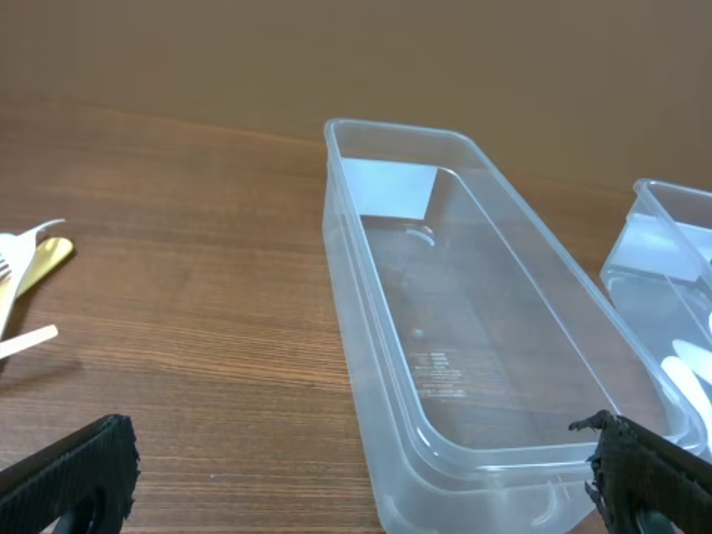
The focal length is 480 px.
As for the surface at 328,252 and the surface at 94,49, the farther away is the surface at 94,49.
The camera's distance to the surface at 376,257 comes out to 42.3 cm.
In this image, the depth of the surface at 435,361 is roughly 33.6 cm.
The distance from the camera to the surface at 131,165 is 48.1 cm.
Checking the surface at 132,180 against the surface at 172,475, the farther from the camera turns out to be the surface at 132,180.
In the real scene, the surface at 435,361 and the surface at 132,180 are separated by 32.8 cm, point to point.
